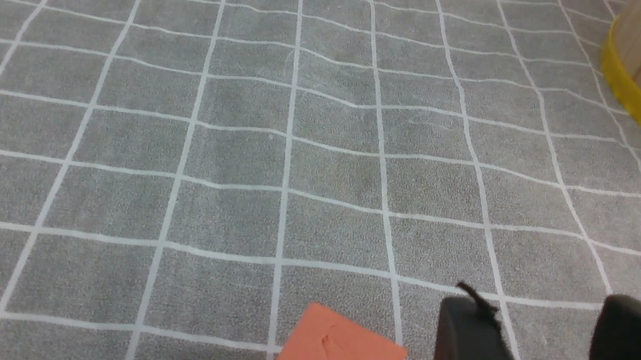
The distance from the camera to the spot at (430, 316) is 26 cm.
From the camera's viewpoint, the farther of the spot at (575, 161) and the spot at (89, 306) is the spot at (575, 161).
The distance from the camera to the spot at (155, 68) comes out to 34 cm.
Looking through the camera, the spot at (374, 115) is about 35 cm away.
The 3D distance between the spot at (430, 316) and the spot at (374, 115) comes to 13 cm.
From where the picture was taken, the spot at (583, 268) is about 30 cm away.
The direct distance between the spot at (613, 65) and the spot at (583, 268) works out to 18 cm.
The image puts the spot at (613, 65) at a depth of 43 cm.
